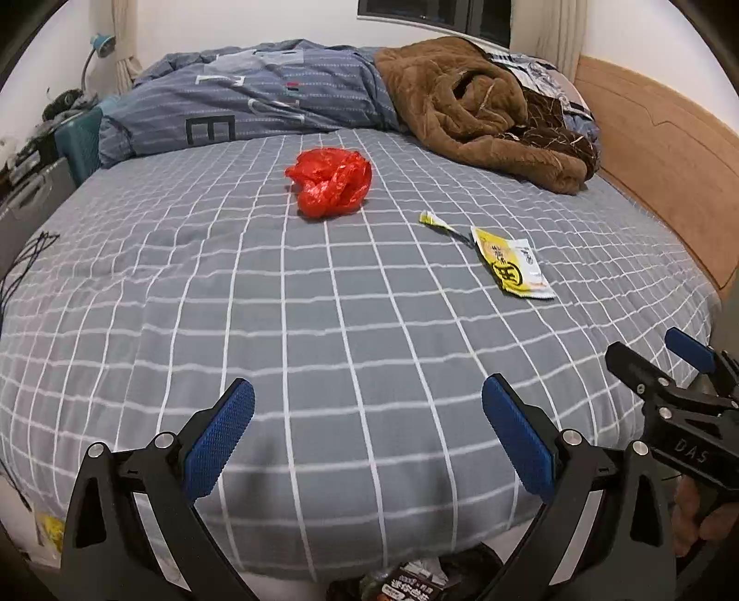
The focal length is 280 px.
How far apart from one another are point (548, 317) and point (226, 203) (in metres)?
0.437

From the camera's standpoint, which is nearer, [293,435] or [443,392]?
[293,435]

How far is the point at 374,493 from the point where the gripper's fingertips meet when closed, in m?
0.082

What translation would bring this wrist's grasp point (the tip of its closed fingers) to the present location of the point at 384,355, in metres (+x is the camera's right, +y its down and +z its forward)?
(0.014, 0.004, 0.084)

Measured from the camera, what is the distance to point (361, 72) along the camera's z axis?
2.038 feet

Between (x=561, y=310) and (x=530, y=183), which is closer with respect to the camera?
(x=561, y=310)

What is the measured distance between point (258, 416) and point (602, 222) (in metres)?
0.714

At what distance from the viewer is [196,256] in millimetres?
275

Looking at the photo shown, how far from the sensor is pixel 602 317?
269 millimetres

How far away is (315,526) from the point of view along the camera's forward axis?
5.17 inches

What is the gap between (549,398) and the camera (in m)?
0.186

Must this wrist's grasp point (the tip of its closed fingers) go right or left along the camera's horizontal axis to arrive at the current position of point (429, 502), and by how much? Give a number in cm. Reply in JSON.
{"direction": "right", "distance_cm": 4.0}

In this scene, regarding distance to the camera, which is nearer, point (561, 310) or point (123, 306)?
point (123, 306)

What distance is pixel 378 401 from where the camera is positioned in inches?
7.27

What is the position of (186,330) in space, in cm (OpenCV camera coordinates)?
(-15.3, 2.2, 20.6)

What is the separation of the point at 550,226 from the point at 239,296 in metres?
0.477

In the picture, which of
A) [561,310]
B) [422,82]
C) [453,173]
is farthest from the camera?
[422,82]

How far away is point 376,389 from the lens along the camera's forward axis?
0.192 m

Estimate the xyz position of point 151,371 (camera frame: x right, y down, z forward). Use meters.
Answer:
(-0.170, 0.053, 0.173)

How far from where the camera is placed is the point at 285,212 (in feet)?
1.142

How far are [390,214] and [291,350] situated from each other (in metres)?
0.226

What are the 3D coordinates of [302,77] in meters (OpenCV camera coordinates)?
(-0.181, -0.631, 0.594)

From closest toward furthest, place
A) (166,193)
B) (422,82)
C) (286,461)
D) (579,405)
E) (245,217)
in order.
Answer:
1. (286,461)
2. (579,405)
3. (245,217)
4. (166,193)
5. (422,82)

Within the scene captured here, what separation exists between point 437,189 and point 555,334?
1.035ft

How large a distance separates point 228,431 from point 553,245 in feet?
1.494

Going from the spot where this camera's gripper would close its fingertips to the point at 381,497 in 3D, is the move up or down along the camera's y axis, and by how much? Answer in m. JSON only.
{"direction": "down", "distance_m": 0.083}

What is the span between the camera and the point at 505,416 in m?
0.086
